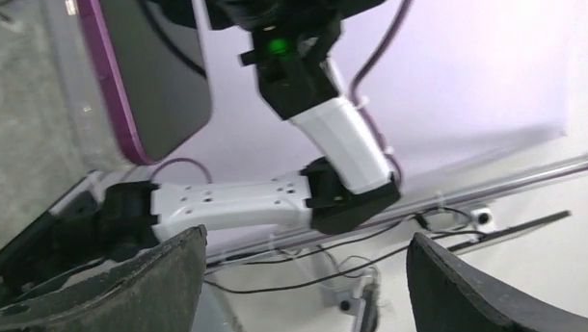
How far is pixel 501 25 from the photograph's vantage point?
752 millimetres

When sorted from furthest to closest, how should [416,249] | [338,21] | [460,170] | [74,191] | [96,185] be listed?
[460,170], [96,185], [74,191], [338,21], [416,249]

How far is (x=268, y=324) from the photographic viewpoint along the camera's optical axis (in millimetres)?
1182

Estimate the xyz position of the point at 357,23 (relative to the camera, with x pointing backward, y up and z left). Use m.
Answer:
(-0.739, 0.250, -0.113)

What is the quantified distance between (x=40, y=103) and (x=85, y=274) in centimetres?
25.9

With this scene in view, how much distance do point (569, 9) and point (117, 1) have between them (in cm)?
86.7

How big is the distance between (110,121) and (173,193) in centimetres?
40.2

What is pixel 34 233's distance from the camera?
20.78 inches

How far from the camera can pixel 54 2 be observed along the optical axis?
0.415 feet

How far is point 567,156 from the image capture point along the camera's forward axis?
2.998 ft

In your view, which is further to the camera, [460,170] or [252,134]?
[460,170]

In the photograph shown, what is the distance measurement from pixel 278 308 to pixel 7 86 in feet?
2.742

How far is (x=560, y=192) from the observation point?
3.132 feet

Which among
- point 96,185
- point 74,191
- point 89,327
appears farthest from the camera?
point 96,185

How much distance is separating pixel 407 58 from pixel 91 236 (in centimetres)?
59.5

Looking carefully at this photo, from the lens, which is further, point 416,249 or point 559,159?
point 559,159

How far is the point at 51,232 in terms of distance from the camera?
1.781 ft

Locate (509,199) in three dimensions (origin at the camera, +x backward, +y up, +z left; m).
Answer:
(-0.963, -0.081, -0.520)

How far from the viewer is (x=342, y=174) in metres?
0.469

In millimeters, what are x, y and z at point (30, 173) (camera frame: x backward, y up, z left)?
(-560, -11, 340)

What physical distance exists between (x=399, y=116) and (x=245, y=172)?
327 mm

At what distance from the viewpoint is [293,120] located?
37.6 centimetres

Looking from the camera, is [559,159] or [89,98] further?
[559,159]
